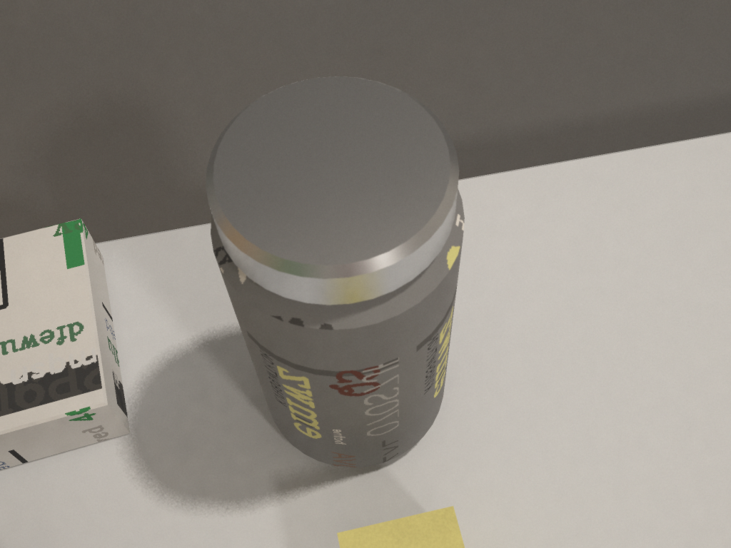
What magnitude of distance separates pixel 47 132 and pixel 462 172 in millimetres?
232

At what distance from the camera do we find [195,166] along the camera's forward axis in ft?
1.47

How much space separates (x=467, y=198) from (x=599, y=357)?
80 millimetres

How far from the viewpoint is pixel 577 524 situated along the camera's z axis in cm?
26.1

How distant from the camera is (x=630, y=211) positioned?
0.32 meters

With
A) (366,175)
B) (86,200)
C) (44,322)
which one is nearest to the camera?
(366,175)

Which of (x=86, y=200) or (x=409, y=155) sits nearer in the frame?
(x=409, y=155)

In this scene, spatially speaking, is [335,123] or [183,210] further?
[183,210]

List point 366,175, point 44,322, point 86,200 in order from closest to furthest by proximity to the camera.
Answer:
1. point 366,175
2. point 44,322
3. point 86,200

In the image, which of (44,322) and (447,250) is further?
(44,322)

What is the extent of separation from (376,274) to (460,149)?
0.32 metres

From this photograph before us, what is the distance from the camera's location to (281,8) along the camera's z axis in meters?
0.37

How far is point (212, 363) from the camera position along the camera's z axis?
11.54 inches

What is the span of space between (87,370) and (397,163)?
0.14m

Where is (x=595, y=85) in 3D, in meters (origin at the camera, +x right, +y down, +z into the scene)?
(0.126, -0.103, 0.456)

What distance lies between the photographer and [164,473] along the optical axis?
0.27 meters

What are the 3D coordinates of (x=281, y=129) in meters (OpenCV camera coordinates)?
(-0.019, -0.032, 0.187)

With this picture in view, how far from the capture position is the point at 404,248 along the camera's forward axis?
17.0 centimetres

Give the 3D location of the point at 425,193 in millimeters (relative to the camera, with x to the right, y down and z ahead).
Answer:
(13, -17, 176)

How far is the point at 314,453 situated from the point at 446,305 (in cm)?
8.3

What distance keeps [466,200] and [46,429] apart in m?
0.17

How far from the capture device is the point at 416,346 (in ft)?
0.67

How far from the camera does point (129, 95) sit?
1.303ft
